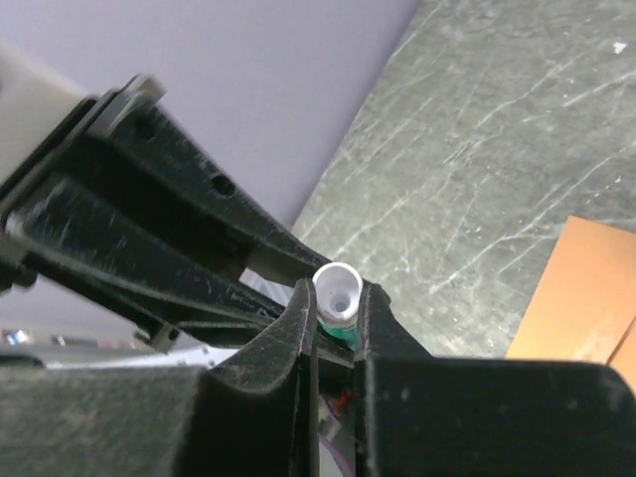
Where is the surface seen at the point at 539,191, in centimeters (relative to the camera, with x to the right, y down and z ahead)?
(22.5, -4.8, 41.5)

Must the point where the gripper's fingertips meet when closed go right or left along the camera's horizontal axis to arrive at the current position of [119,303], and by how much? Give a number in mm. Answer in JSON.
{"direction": "left", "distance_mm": 88}

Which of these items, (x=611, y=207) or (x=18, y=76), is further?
(x=611, y=207)

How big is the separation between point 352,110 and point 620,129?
1.361 feet

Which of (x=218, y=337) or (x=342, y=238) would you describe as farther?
(x=342, y=238)

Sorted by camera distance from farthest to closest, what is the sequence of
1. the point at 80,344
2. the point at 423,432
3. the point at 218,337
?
the point at 80,344 → the point at 218,337 → the point at 423,432

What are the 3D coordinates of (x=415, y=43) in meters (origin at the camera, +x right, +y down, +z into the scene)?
(0.143, -0.284, 0.613)

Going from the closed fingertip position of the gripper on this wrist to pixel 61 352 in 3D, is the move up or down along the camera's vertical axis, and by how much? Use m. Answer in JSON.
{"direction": "down", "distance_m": 0.142}

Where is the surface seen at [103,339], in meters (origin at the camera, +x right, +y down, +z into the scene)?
(-0.339, 0.161, 0.726)

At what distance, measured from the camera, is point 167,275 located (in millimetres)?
153

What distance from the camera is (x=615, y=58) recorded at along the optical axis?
384mm

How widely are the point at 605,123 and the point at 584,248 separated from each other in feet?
0.401

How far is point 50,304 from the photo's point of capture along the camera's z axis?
2.169 feet

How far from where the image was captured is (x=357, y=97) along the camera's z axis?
69.2 cm

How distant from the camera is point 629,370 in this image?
1.044 feet

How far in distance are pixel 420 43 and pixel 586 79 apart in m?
0.266

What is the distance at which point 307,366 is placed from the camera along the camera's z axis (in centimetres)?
7.7

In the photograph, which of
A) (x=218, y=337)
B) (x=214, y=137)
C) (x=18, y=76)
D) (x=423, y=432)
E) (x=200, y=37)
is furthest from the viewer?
(x=214, y=137)

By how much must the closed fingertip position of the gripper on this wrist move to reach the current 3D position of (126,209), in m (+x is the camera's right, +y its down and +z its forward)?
(-0.077, -0.028, 0.010)

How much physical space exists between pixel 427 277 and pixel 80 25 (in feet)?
1.601

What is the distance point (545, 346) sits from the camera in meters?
0.374

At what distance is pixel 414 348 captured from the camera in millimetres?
85

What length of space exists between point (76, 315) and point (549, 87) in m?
0.713

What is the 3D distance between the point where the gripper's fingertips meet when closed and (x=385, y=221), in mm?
440

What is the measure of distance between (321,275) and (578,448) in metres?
0.118

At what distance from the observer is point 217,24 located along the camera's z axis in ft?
1.845

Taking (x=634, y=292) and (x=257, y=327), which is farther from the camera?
(x=634, y=292)
